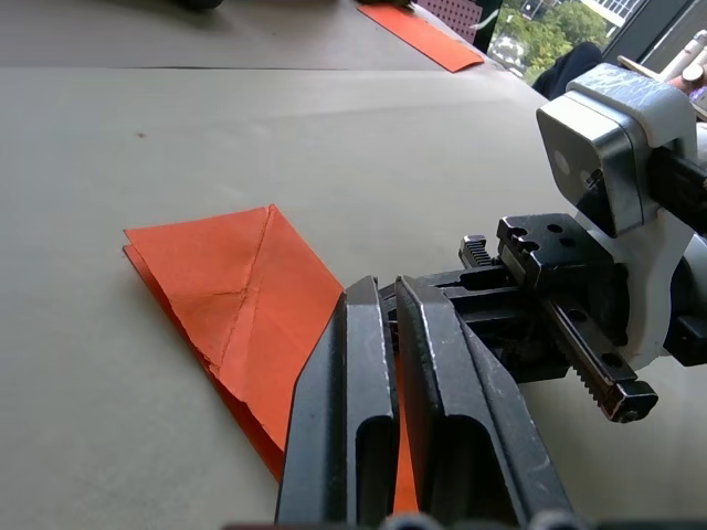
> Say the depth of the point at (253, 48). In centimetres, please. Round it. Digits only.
37
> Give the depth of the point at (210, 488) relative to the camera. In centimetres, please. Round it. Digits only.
13
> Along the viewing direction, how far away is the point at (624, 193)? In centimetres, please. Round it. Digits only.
14
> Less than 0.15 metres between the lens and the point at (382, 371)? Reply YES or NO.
YES
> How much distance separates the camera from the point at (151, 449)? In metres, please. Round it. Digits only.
0.13
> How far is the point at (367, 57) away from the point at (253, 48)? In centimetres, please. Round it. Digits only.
15
